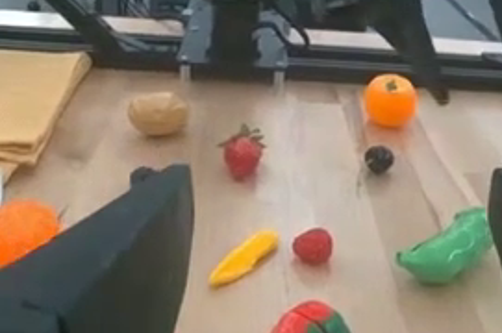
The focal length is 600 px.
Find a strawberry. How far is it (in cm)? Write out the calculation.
Pixel: (243, 147)
Opposite edges: (228, 165), (262, 137)
Size in pixels = √((262 − 228)² + (165 − 137)²) = 44 px
Physical size ≈ 3.8 cm
Depth = focal length × physical size / size in pixels = 600 × 3.8 / 44 = 51.8 cm
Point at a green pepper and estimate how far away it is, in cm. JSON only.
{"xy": [452, 250], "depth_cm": 40.1}
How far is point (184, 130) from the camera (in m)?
0.575
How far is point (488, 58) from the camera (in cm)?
76.6
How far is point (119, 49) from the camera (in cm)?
68.3
